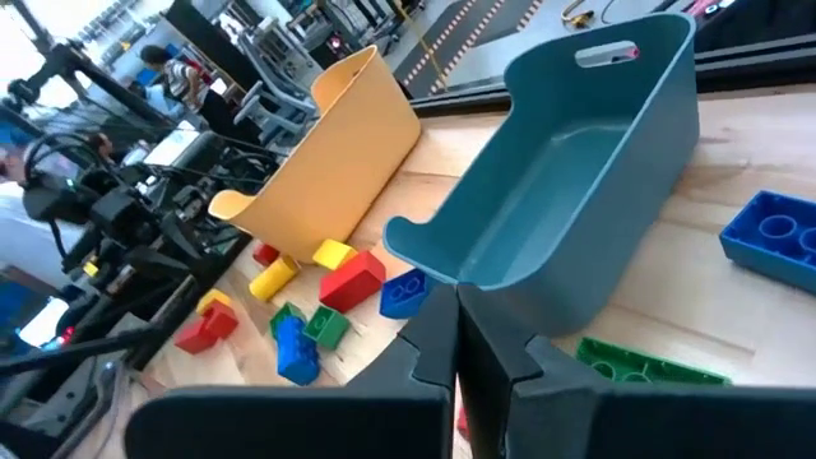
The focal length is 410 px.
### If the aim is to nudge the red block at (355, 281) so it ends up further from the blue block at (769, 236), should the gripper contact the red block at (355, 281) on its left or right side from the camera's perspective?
right

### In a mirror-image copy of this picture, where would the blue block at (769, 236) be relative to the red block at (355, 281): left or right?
left

